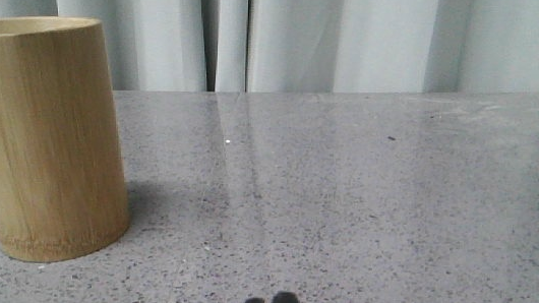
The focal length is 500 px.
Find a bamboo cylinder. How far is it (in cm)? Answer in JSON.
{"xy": [40, 135], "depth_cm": 25.8}
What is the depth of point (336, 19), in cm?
66.5
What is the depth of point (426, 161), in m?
0.440
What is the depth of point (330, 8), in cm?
65.6
